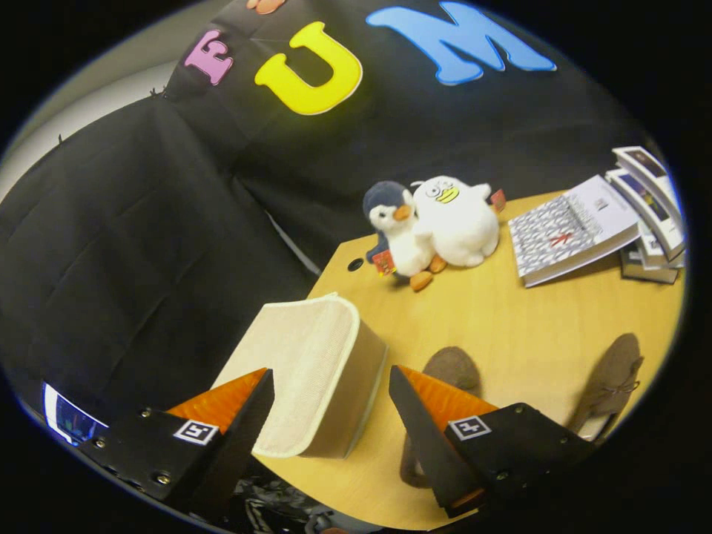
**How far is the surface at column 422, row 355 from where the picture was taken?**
0.364m

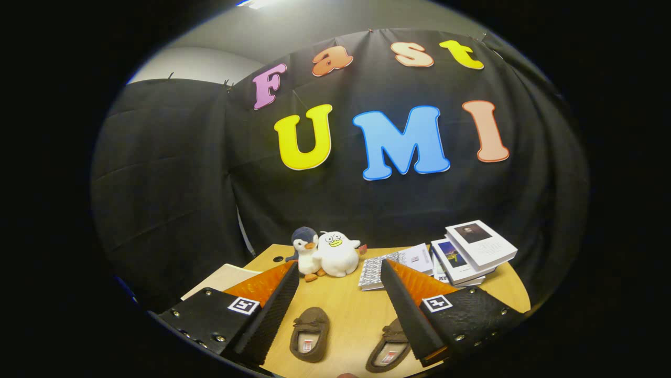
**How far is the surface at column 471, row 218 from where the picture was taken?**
0.558m

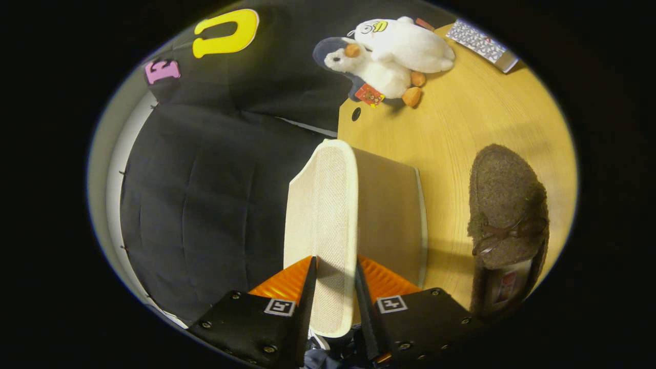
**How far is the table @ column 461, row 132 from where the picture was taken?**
0.182m

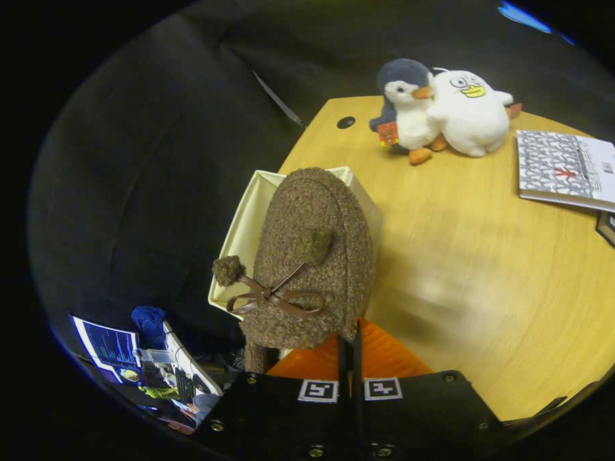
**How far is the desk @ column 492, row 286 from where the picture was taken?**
0.242m

